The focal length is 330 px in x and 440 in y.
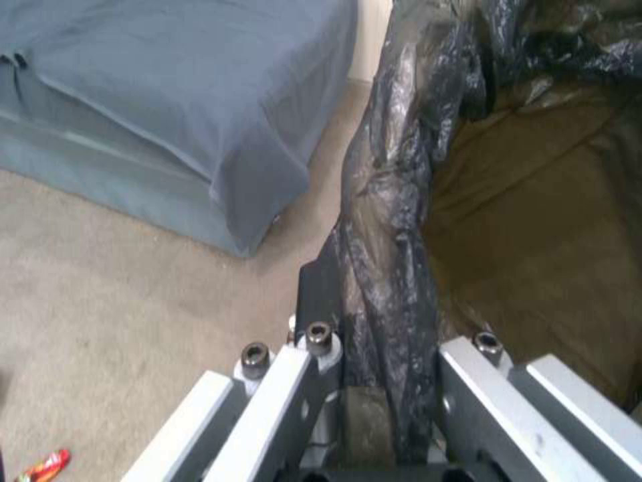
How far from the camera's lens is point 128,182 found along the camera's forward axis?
0.75 metres

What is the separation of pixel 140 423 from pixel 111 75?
1.507ft

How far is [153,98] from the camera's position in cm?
55.2

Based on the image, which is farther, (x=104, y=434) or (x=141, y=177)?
(x=141, y=177)

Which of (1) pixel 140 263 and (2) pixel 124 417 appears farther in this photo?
(1) pixel 140 263

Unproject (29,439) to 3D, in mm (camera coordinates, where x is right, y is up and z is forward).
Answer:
(-468, -236, 529)

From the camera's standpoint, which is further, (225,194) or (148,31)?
(148,31)

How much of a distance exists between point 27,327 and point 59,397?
0.567 ft

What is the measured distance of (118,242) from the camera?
0.79 meters

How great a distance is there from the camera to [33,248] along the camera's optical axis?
771 millimetres

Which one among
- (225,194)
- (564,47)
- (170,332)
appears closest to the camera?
(564,47)

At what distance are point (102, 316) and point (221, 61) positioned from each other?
0.45 meters

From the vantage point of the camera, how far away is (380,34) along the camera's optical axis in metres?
1.14

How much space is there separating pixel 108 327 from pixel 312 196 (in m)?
0.52

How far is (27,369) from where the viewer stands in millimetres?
599

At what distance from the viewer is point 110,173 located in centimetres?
75.5

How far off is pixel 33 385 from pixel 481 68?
769mm

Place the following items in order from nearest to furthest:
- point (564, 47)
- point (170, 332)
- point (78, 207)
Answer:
point (564, 47) < point (170, 332) < point (78, 207)

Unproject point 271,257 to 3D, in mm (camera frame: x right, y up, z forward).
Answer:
(-114, -23, 770)

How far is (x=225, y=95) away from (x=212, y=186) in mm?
129

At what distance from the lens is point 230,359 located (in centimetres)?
61.8

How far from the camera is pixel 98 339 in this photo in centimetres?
63.7

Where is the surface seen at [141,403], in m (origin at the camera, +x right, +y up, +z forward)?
(-0.308, -0.205, 0.566)
